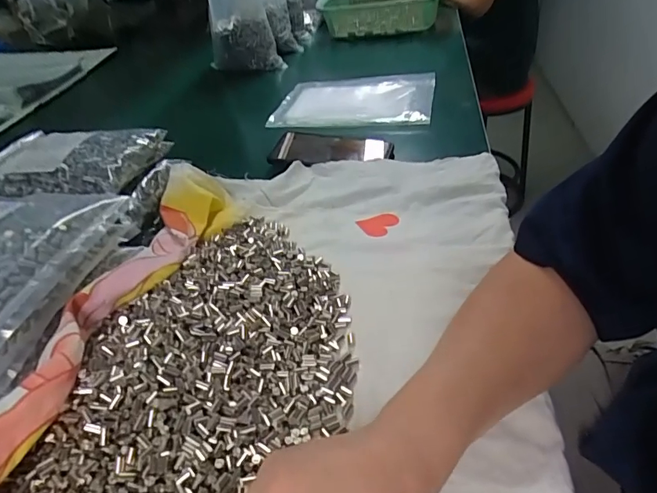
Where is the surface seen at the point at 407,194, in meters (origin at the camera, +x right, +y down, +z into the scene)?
(0.094, -0.061, 0.535)

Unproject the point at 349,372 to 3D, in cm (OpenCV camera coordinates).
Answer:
(1.7, 9.8, 35.8)

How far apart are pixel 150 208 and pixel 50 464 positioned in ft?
0.914

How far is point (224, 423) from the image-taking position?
325 mm

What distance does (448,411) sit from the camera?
24.5cm

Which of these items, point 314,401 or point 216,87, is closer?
point 314,401

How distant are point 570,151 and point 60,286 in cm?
171.9

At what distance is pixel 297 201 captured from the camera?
0.558 meters

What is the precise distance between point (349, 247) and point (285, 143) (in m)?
0.221

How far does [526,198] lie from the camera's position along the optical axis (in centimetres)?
166.6

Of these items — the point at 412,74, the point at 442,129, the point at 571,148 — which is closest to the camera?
the point at 442,129

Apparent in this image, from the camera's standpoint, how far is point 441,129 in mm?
689

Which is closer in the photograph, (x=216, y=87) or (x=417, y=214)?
(x=417, y=214)

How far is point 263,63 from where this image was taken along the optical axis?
38.90 inches

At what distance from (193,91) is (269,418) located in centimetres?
94.8

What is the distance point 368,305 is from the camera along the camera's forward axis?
16.21 inches

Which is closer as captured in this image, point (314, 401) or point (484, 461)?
point (484, 461)

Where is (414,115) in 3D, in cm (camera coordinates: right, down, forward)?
(12.9, -19.5, 67.9)

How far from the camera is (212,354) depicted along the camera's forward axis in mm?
363

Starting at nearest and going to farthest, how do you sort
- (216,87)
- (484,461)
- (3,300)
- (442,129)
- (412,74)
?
(484,461) < (3,300) < (442,129) < (412,74) < (216,87)

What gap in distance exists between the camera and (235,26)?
928mm

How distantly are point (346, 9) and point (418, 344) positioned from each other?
908mm

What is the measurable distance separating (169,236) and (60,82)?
2.595ft
